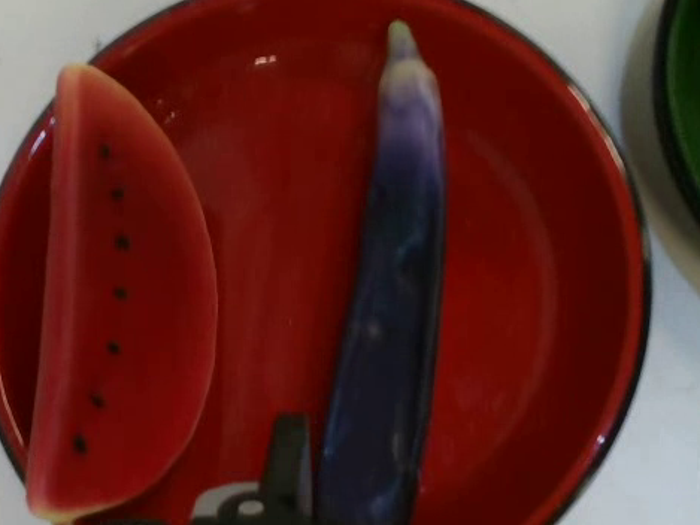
Of the watermelon slice seen at (123, 310) and the point at (205, 97), the lower depth value goes to the watermelon slice seen at (123, 310).
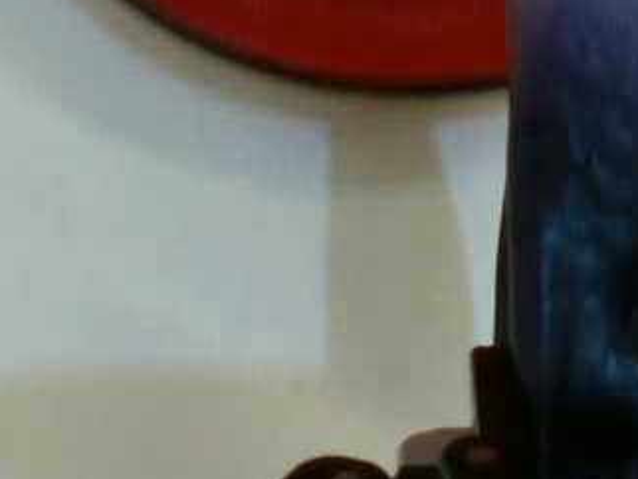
Of the point at (524, 14) and the point at (369, 377), the lower depth value goes to the point at (524, 14).
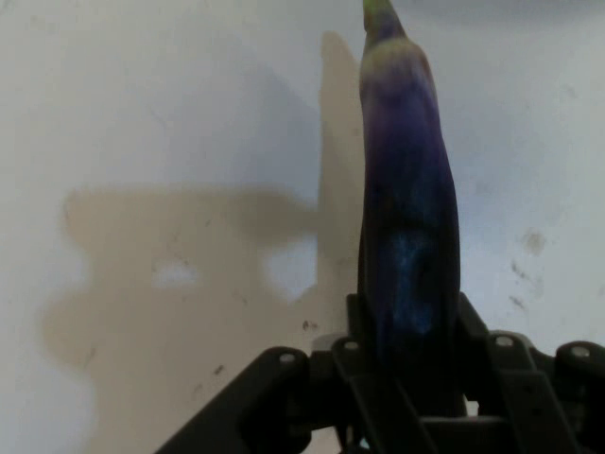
Of the point at (266, 368) and the point at (407, 298), the lower depth value goes to the point at (266, 368).
